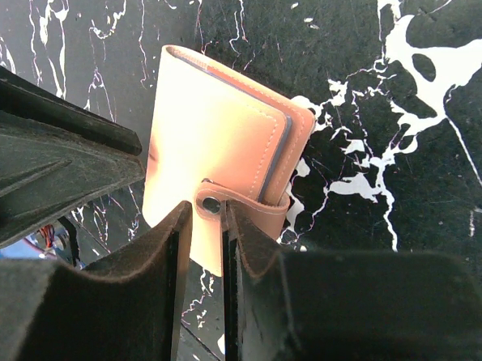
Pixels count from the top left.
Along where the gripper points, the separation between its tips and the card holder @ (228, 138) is 0.015 meters.
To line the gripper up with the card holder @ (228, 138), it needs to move 0.011 meters to the right.
